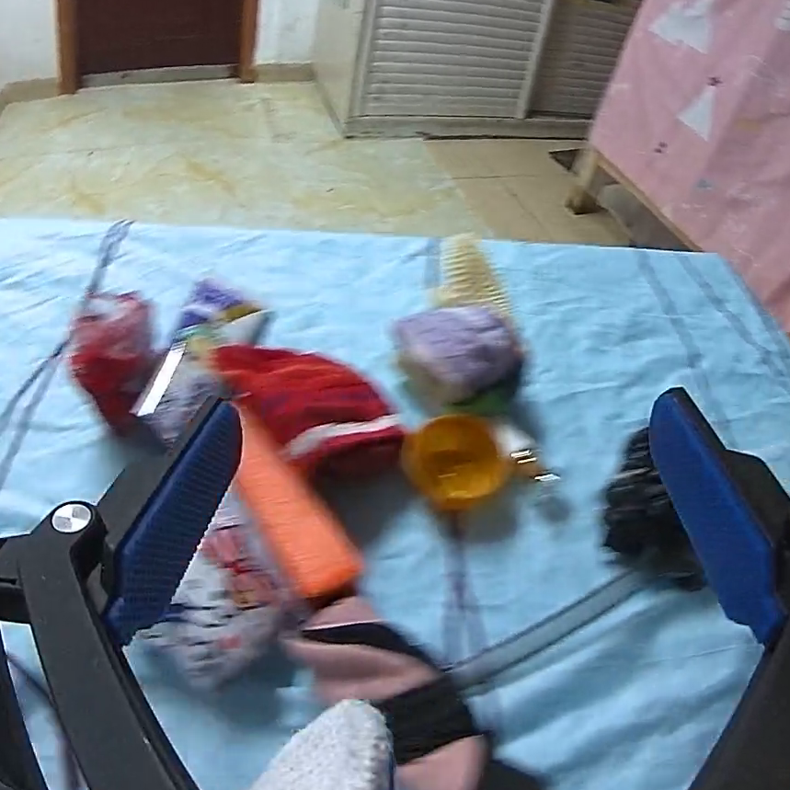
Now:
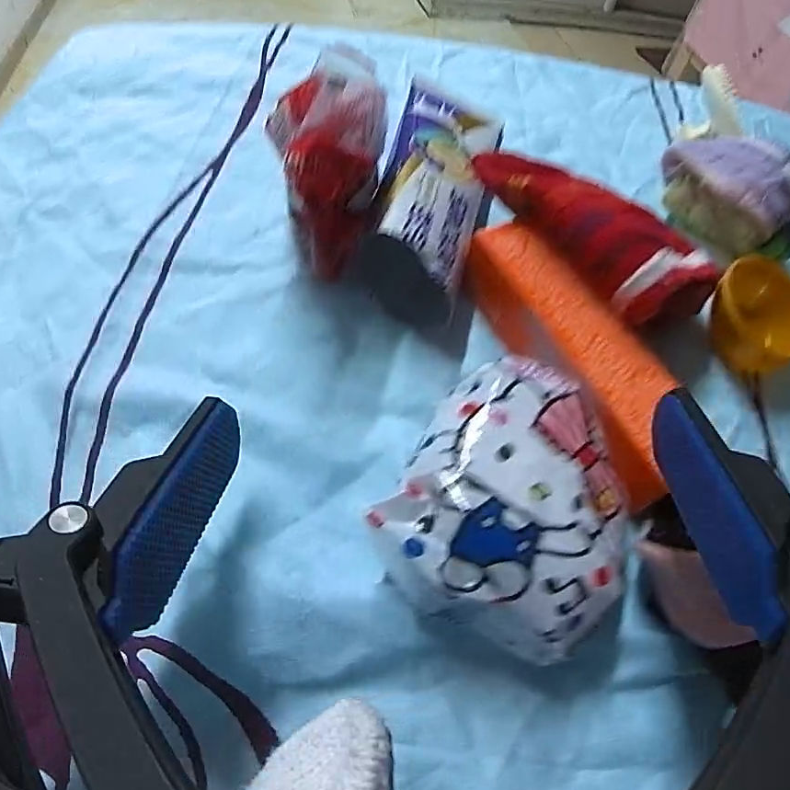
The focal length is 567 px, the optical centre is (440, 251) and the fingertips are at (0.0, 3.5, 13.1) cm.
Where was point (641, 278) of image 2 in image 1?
[292, 448]
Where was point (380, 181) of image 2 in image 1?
[147, 372]
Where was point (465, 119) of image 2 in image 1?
[238, 308]
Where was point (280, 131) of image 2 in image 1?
[72, 344]
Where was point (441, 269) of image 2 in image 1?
[175, 438]
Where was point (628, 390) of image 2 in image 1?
[288, 526]
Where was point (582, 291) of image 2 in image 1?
[269, 455]
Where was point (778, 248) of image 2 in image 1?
[486, 403]
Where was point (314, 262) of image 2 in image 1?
[109, 428]
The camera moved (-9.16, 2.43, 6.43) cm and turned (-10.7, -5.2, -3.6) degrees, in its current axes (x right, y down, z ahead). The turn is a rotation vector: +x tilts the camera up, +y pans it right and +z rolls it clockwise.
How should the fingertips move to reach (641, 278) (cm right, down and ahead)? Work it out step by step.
Same point in image 1: (292, 448)
Lens distortion: significant, but it mostly cancels in the depth
Corrected for the turn = (292, 448) rotated by (10.7, 5.2, 3.6) degrees = (343, 325)
Disparity in x = 343 − 641 = -298 px
Pixels from centre = 343 − 440 = -97 px
Depth = (focal length × move right − pixels from centre × move ahead) ÷ disparity = (567 × (-9.16) − (-97) × 6.43) ÷ (-298) = (-5193.72 − (-623.71)) ÷ (-298) = -4570.01 ÷ (-298) = 15.3 cm
Right of the camera ≈ 5.7 cm
Down from the camera ≈ 0.8 cm
Offset = (right, down, depth) − fingertips = (5.7, 0.8, 15.3) − (0.0, 3.5, 13.1) = (5.7, -2.7, 2.2) cm
Is that point where the fingertips would close? no
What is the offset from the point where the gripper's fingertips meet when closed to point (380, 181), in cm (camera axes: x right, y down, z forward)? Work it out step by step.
Same point in image 1: (147, 372)
Lens distortion: too large to triangulate
Estimated depth ≈ 17.4 cm
Right of the camera = (x − centre x) × depth ÷ focal length = (380 − 440) × 17.4 ÷ 567 = -1.8 cm
Down from the camera = (y − centre y) × depth ÷ focal length = (181 − 251) × 17.4 ÷ 567 = -2.1 cm
Offset = (right, down, depth) − fingertips = (-1.8, -2.1, 17.4) − (0.0, 3.5, 13.1) = (-1.8, -5.6, 4.3) cm
Is that point where the fingertips would close? no
